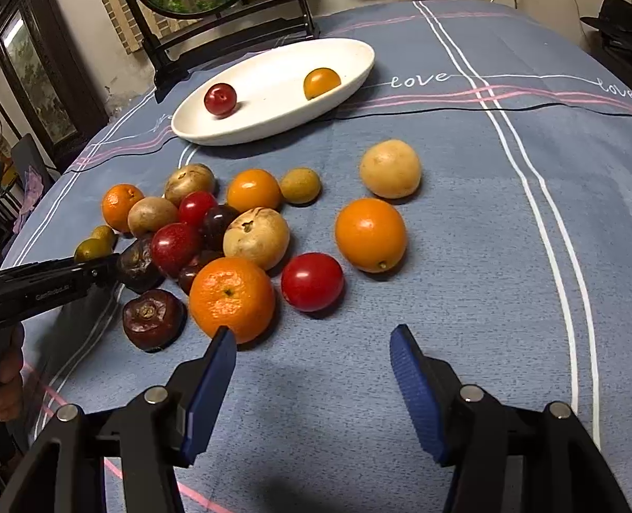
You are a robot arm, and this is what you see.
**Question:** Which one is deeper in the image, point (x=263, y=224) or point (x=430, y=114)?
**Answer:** Point (x=430, y=114).

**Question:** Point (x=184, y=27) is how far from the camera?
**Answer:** Approximately 100.6 cm.

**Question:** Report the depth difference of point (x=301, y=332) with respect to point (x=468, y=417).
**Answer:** Point (x=301, y=332) sits 9.6 cm further back.

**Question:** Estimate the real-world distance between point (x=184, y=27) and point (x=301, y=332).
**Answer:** My estimate is 141.7 cm.

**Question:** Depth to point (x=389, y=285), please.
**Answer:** Estimated at 16.5 cm.

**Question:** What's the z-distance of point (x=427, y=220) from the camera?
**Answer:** It's about 18.3 cm away.

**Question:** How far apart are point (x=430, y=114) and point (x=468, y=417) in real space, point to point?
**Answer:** Straight line: 25.1 cm.

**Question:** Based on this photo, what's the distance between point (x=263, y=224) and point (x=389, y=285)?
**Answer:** Best guess: 7.8 cm.

